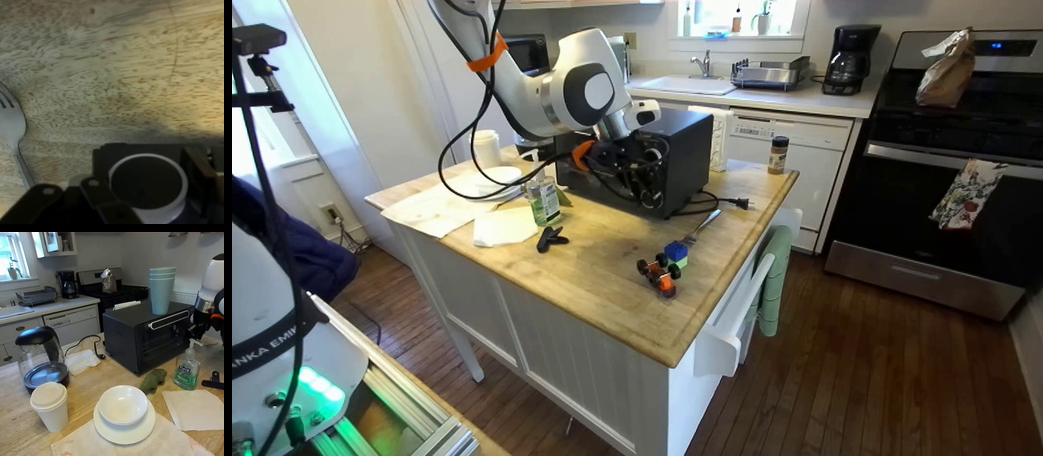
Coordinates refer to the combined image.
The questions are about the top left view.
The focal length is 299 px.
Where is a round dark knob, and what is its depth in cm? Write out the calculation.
Position in the image: (145, 182)
Edges: (125, 156), (180, 214)
Span in the image = √((180 - 125)² + (214 - 156)²) = 80 px
Real span ≈ 4.4 cm
Depth = focal length · real span / span in the image = 299 · 4.4 / 80 = 16.4 cm
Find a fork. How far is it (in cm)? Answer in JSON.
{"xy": [10, 122], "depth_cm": 24.4}
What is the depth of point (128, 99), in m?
0.214
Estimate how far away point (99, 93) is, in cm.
21.6
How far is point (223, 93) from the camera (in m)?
0.197
